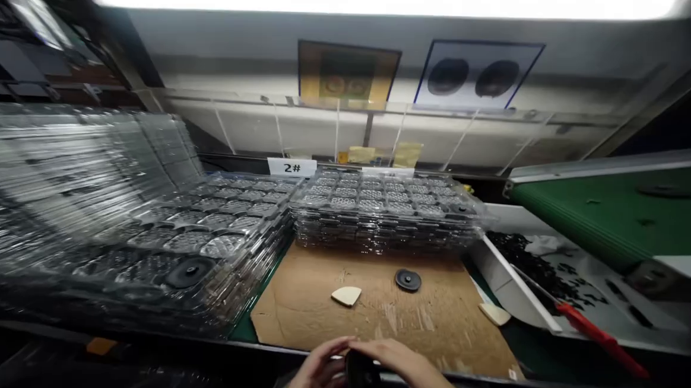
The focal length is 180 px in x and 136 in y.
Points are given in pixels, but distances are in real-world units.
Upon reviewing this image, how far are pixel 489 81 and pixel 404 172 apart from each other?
436mm

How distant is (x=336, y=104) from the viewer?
2.036 ft

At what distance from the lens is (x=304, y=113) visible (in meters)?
0.638

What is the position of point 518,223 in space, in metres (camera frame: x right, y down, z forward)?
(0.618, 0.139, 0.656)

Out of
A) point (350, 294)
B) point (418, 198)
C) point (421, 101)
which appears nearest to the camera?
point (350, 294)

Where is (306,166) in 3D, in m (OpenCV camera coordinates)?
(-0.167, -0.153, 0.789)

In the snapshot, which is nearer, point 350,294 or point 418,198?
point 350,294

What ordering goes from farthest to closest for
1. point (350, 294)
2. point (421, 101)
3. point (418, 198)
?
point (421, 101)
point (418, 198)
point (350, 294)

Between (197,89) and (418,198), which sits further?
(197,89)

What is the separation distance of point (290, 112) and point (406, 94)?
0.422 meters

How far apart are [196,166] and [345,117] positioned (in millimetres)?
539

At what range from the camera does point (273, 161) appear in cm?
79.8

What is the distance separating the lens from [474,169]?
74.2 centimetres

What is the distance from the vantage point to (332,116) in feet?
2.105

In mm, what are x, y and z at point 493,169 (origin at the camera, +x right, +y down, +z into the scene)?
(584, -129, 735)

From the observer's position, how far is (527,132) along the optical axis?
25.74 inches

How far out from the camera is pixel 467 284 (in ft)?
1.517

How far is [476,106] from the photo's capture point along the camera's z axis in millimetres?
619

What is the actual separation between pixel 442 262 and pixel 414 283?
13.3cm

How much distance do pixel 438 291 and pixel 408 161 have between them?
568mm

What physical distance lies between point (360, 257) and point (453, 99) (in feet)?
2.399

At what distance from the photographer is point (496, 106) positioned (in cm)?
61.9
